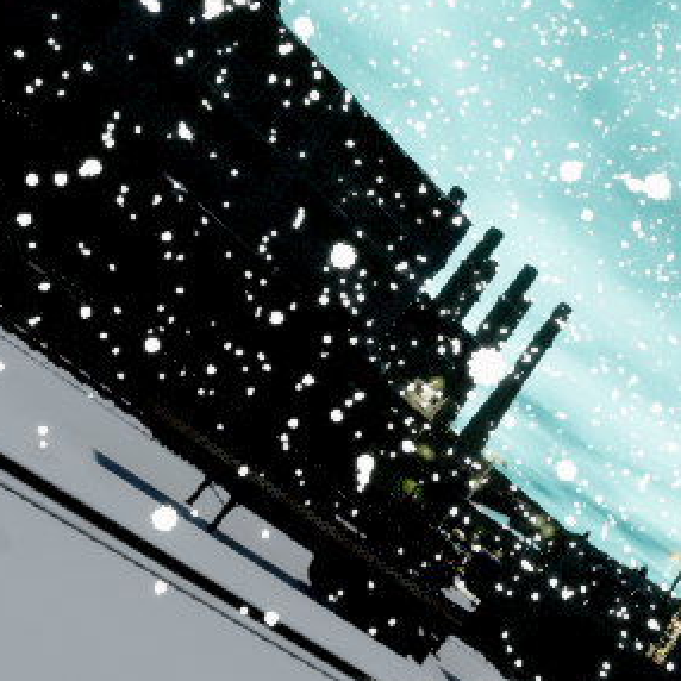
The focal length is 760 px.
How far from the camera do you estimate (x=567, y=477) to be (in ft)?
20.1

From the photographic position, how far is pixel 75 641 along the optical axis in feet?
28.1

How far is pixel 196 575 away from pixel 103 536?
1.75m

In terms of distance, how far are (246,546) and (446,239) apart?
19.7 meters

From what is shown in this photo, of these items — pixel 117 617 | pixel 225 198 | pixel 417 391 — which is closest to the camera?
pixel 117 617

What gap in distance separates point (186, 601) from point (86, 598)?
2731mm

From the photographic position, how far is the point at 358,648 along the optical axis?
52.6 ft

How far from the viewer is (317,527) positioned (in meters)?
18.4

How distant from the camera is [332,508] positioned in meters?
30.5

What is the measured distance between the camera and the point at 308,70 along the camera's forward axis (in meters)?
31.9

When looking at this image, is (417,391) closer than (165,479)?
No

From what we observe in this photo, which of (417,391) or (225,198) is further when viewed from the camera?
(417,391)

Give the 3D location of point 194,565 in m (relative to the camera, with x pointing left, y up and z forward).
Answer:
(2.27, -3.56, 13.04)

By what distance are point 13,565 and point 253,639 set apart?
4.85 meters

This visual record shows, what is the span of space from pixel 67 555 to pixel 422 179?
89.7 ft

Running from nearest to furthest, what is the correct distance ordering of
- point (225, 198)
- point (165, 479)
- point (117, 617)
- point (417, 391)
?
1. point (117, 617)
2. point (165, 479)
3. point (225, 198)
4. point (417, 391)

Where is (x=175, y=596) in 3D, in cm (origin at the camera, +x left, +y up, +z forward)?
(237, -374, 1209)

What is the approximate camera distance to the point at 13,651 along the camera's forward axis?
7.55 metres

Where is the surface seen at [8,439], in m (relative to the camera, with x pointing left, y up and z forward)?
(4.94, -1.42, 12.40)

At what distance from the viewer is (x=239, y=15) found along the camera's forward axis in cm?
3045

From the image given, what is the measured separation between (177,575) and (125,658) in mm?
3855

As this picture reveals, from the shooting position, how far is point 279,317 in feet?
33.4
